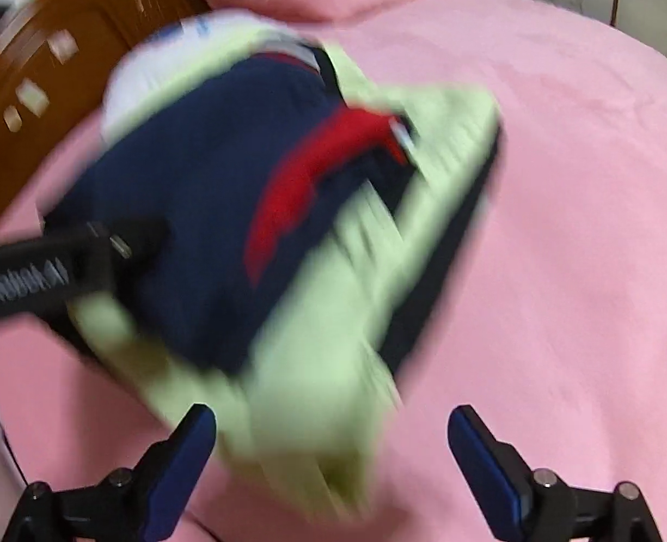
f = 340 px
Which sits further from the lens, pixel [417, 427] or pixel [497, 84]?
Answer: Pixel [497, 84] sits farther back.
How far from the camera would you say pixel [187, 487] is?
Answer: I'd say 3 inches.
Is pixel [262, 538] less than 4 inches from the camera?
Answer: no
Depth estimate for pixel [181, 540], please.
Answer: 7 inches or so.
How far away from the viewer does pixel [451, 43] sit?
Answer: It's 19 inches away.
